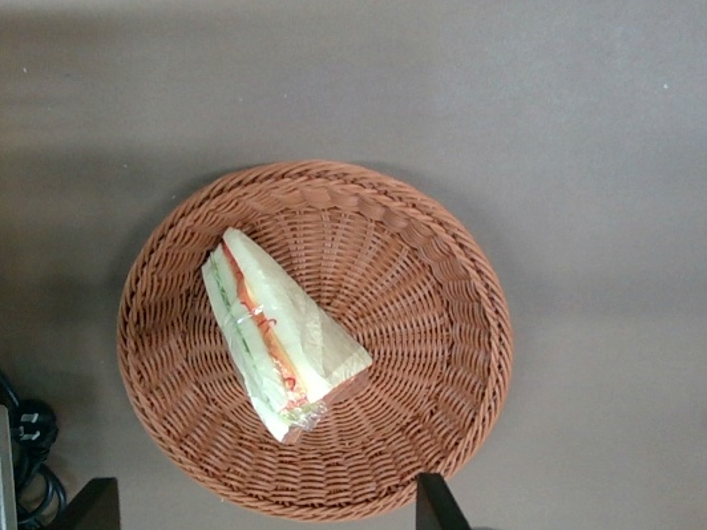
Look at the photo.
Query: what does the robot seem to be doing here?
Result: probably picking or placing food
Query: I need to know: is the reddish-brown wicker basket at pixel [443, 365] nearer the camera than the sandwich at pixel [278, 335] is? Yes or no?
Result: No
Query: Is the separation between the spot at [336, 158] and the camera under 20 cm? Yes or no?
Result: No
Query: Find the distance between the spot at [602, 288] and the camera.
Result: 41.7 cm
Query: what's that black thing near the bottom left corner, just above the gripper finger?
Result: It's a black plug with a coiled cable.
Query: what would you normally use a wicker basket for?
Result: holding or serving food and small items
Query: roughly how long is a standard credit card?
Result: about 8.5 cm
